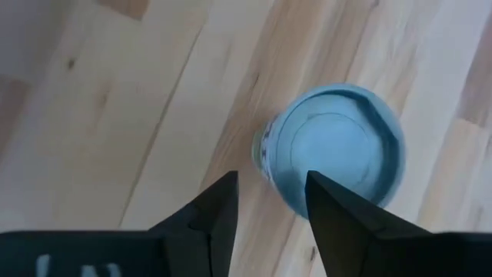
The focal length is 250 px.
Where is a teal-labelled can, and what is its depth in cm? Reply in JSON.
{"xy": [334, 135], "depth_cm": 11.9}
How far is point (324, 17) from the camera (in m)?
0.202
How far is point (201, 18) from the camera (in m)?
0.193
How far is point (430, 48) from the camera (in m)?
0.209
